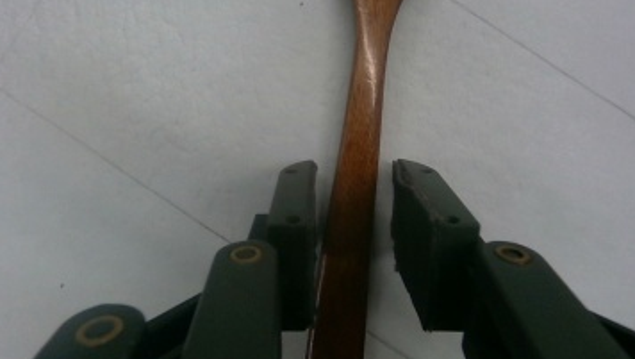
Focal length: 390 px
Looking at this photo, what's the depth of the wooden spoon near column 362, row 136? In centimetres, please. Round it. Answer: Around 10 centimetres.
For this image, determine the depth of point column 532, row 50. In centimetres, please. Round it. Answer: Its depth is about 11 centimetres.
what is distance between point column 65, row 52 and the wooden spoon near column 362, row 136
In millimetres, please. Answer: My estimate is 91 millimetres.
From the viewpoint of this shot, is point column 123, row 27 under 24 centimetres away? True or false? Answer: True.
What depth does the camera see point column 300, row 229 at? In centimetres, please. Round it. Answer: The camera is 7 centimetres from point column 300, row 229.
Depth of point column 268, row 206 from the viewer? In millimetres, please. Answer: 113 millimetres, roughly.
